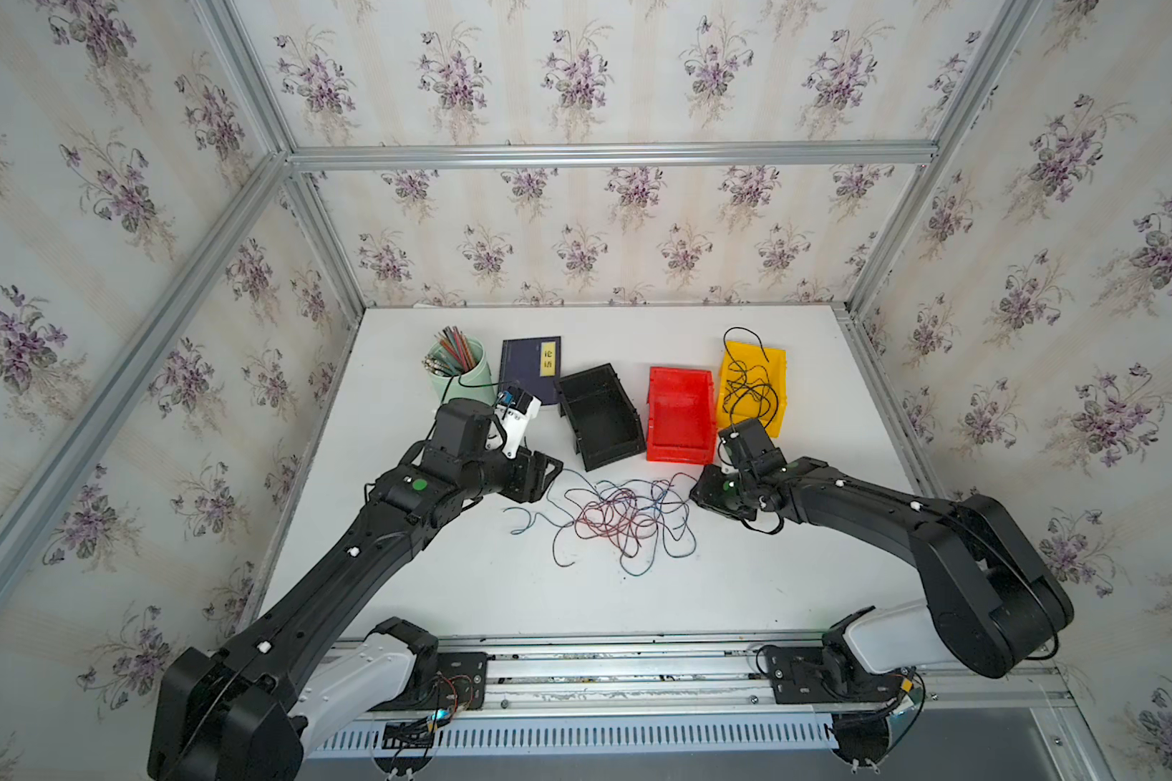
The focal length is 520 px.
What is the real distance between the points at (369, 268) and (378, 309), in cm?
10.5
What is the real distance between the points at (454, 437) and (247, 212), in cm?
55.2
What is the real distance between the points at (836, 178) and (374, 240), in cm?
97.4
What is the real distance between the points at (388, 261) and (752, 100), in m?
0.82
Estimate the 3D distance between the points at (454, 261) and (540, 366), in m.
0.32
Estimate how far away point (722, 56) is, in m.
0.87
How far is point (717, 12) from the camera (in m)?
0.83
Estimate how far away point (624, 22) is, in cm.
83.1
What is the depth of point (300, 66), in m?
0.86
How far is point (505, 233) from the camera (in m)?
1.13
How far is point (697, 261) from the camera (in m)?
1.19
